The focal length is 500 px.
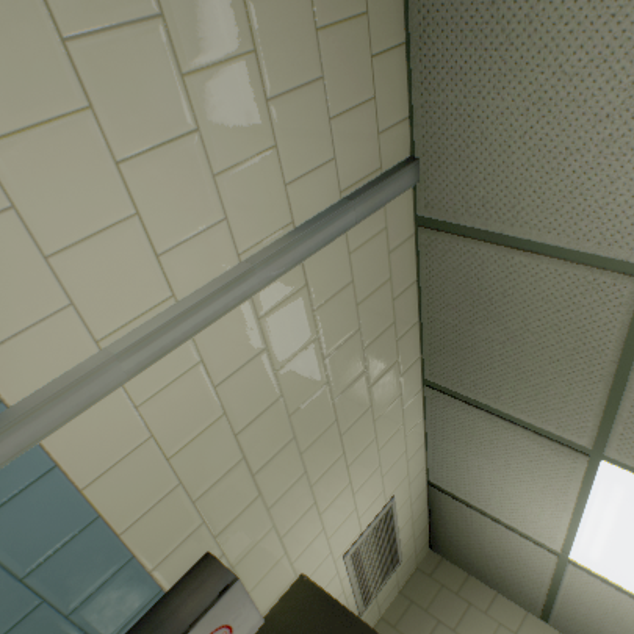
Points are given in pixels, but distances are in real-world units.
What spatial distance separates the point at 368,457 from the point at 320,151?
1646 mm

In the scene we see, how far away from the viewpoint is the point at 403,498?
10.6ft

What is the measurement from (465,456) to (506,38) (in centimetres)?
219

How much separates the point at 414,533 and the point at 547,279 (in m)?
2.43

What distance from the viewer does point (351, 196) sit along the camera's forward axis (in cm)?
192

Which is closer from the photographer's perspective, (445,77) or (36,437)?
(36,437)

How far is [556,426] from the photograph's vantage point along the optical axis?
233cm

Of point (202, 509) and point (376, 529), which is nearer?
point (202, 509)

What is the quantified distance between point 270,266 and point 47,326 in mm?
672

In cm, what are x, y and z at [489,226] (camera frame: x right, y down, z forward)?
(70, -36, 204)

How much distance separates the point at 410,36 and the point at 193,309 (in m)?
1.25

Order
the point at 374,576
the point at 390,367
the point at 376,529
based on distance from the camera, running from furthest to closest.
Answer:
the point at 374,576 > the point at 376,529 > the point at 390,367

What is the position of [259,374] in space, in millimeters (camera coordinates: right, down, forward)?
(-208, 222, 1856)

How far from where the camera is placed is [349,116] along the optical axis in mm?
1826

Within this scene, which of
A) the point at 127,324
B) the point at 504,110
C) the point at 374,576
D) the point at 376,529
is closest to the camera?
the point at 127,324

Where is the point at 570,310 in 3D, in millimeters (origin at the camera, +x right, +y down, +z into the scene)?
(1027, -20, 1968)

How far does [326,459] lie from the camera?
7.78 ft

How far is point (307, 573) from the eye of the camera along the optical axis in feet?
8.45

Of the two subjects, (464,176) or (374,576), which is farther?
(374,576)

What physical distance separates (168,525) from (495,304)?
1617mm

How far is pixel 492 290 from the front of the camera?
2.19 metres

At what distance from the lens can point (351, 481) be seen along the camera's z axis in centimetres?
263

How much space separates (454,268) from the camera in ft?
7.47
